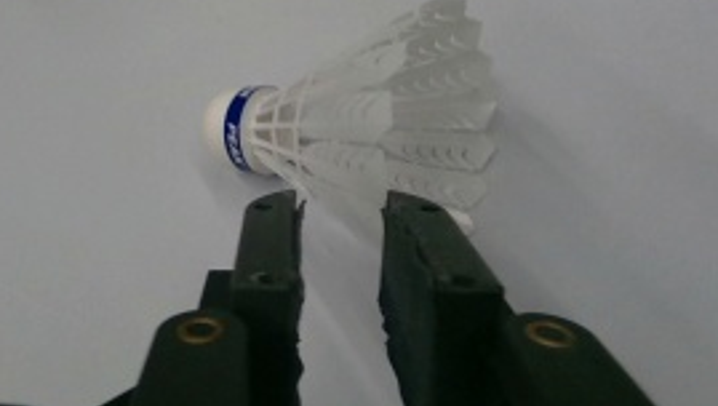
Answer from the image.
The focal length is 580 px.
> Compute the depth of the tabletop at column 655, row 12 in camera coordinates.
18.6 cm
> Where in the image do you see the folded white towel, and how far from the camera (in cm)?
folded white towel not visible
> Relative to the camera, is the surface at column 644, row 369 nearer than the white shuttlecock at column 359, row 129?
no
